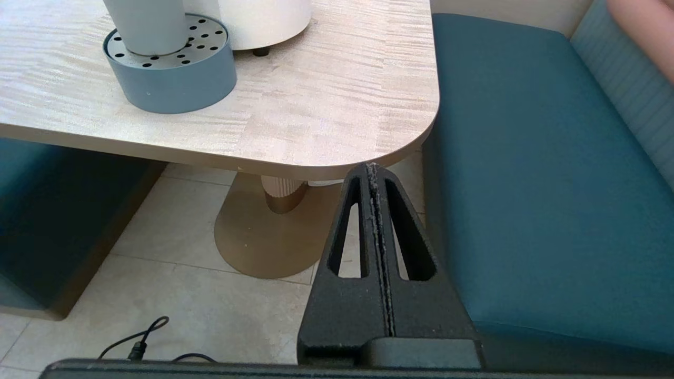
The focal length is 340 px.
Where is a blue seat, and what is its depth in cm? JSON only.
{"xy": [551, 196], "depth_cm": 64.2}
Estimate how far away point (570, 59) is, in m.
0.965
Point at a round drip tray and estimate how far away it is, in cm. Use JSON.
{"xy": [176, 82], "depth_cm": 34.9}
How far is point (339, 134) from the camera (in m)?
0.377
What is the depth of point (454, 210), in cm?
63.4
